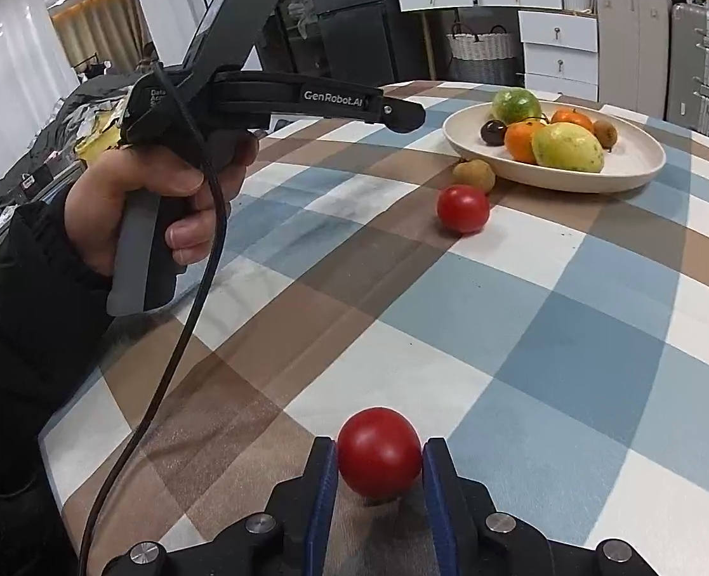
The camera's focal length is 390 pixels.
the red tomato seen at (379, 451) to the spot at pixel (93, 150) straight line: 1072 mm
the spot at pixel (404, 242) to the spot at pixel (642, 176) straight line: 181 mm
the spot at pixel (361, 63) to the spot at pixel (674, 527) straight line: 2478 mm
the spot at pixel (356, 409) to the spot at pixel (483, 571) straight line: 105 mm
